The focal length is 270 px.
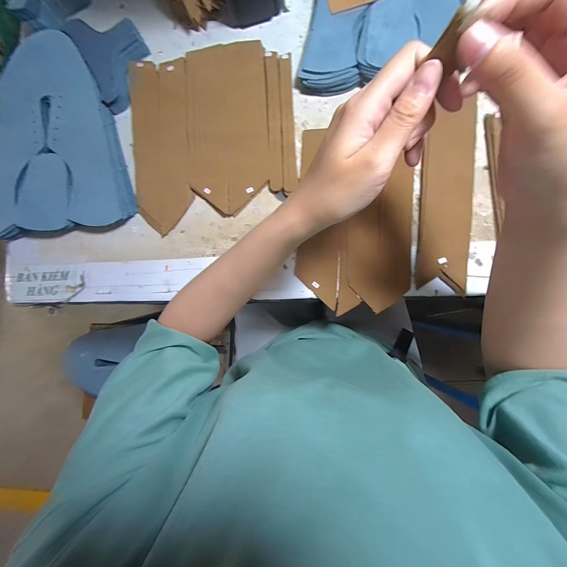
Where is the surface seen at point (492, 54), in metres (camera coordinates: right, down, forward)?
(0.098, -0.108, 0.125)

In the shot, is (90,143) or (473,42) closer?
(473,42)

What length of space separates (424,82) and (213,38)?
1.299ft

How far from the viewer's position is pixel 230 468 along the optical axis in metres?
0.163

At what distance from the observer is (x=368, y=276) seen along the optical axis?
332 mm

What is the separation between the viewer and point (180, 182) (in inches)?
14.19

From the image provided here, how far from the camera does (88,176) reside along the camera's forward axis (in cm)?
36.2

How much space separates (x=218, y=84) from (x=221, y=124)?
0.057 meters

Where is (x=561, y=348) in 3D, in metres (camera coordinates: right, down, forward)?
(0.247, 0.058, 0.236)

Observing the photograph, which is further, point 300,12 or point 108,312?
point 108,312

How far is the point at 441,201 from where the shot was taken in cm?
31.6

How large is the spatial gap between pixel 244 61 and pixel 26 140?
32.3cm

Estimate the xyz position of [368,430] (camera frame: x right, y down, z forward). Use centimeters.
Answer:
(6.1, 10.6, 19.1)

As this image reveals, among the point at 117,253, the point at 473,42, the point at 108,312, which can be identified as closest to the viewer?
the point at 473,42

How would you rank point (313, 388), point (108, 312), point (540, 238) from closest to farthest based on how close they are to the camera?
point (540, 238) < point (313, 388) < point (108, 312)

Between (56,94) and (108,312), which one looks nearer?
(56,94)

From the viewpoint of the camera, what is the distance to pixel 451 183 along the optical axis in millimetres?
313

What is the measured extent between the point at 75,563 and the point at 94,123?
45.3 cm

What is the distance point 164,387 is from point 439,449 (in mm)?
216

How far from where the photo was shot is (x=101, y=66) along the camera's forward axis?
0.370m

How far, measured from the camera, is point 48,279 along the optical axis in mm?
384

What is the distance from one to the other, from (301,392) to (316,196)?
15.4cm

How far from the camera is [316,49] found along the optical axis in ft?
1.114
